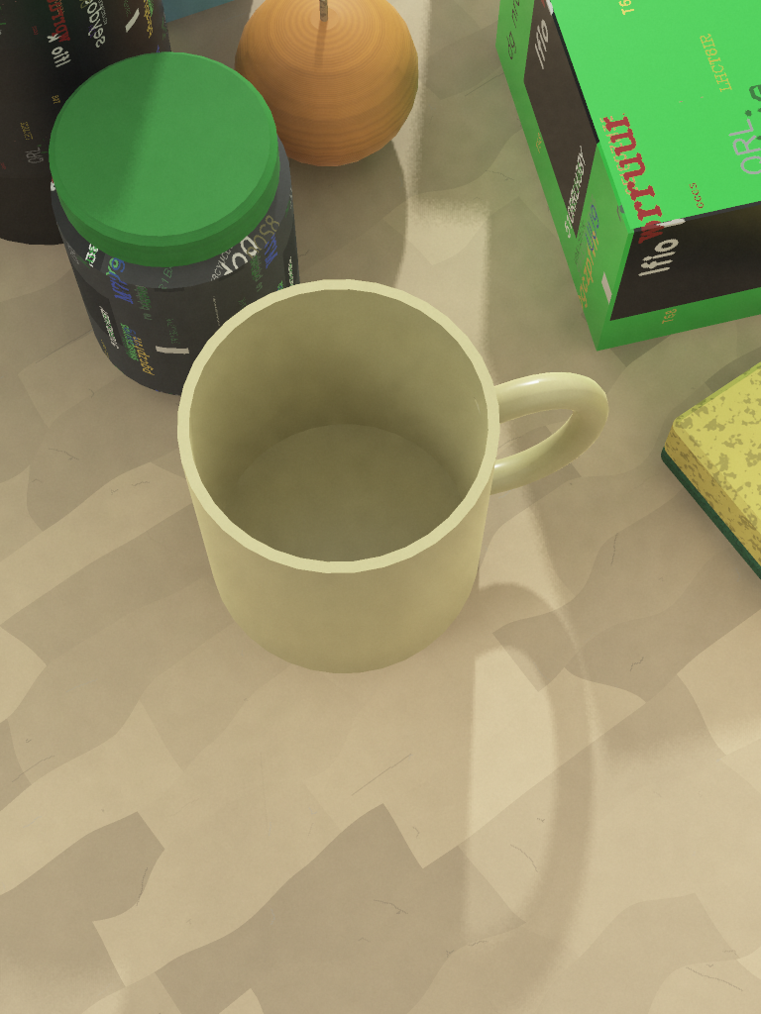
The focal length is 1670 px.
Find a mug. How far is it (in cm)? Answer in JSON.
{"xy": [356, 467], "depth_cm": 51.5}
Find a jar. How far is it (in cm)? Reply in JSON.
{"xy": [170, 207], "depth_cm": 44.4}
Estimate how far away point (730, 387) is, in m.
0.50
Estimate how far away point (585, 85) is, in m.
0.48
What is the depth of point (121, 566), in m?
0.51
